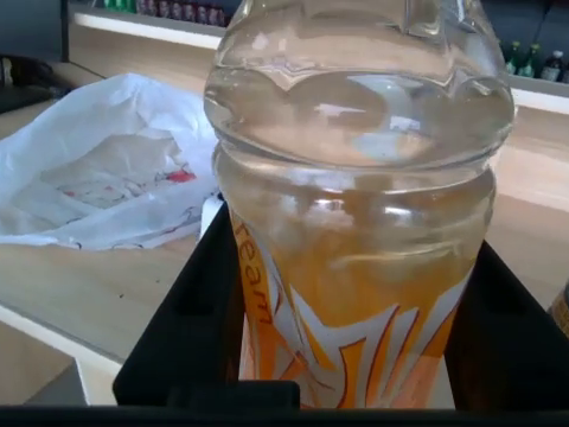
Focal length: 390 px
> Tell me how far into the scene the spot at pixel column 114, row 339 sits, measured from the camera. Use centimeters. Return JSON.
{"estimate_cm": 31.6}
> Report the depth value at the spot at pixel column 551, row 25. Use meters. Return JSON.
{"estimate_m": 1.691}
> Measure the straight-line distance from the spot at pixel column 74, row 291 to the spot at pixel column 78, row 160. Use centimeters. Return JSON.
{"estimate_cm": 27.2}
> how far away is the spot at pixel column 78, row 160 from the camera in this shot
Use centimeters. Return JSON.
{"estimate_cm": 56.3}
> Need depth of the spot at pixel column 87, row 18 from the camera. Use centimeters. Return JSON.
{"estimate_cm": 71.6}
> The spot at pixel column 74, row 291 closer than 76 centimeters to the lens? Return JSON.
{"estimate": true}
